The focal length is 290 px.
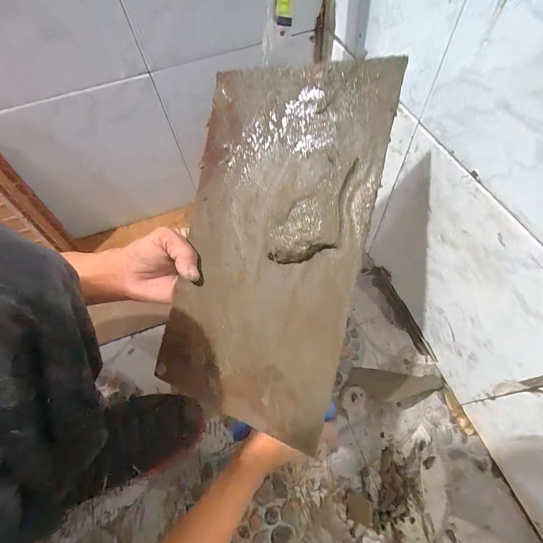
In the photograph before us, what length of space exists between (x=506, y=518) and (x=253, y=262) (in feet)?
1.599

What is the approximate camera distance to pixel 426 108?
0.342 meters

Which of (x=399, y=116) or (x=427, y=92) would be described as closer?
(x=427, y=92)

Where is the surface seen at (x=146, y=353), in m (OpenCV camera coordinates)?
(-0.235, 0.154, 0.549)

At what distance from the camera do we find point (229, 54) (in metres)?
0.534

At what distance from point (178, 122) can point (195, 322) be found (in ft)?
1.593

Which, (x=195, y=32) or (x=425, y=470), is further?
(x=195, y=32)

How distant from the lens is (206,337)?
1.032ft

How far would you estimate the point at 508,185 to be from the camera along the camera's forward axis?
0.899 feet

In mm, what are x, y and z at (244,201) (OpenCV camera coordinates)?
(-29, -73, 306)

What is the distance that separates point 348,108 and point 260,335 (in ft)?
0.761

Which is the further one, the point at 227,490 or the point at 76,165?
the point at 76,165

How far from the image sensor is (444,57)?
301mm

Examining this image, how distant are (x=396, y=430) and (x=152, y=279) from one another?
42.8cm

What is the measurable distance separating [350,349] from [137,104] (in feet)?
1.838

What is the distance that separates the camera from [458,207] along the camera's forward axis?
1.122ft

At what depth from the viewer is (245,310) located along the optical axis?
30.0 centimetres

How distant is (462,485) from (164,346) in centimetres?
45.9

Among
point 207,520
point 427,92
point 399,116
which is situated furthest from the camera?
point 399,116

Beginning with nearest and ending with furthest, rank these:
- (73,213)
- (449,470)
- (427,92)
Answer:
(427,92) < (449,470) < (73,213)

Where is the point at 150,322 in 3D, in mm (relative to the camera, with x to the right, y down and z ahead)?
(-236, 98, 567)

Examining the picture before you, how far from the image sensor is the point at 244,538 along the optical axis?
1.327 ft

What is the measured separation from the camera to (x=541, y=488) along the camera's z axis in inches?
13.75
